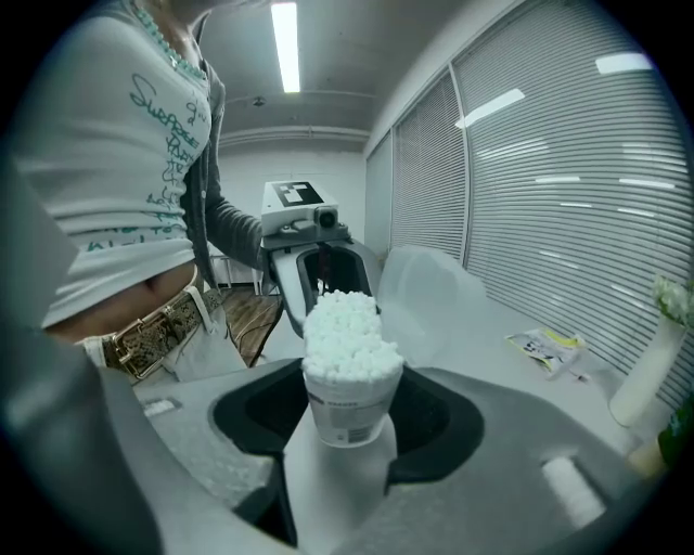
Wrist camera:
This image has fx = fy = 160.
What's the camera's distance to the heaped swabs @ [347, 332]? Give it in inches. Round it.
Approx. 3 in.

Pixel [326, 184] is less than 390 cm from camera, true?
Yes.

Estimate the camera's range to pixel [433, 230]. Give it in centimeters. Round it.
Approx. 121 cm.

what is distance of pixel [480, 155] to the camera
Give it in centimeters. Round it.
Approx. 67 cm.

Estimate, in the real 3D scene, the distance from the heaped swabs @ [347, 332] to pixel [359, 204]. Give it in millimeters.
Approx. 3142 mm.

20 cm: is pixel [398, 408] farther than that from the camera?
No.

